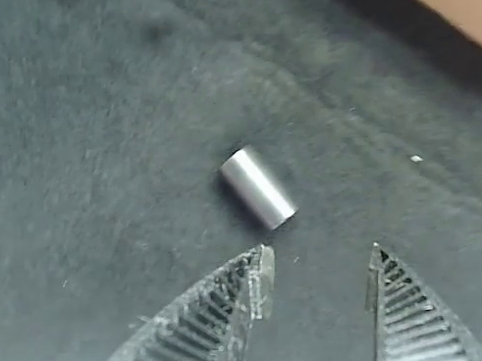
What's the actual width across the loose sleeve @ (258, 188)?
Just about 18 millimeters.
What would a ruler say the loose sleeve @ (258, 188) is, lengthwise?
I'd put the loose sleeve @ (258, 188) at 36 millimeters.
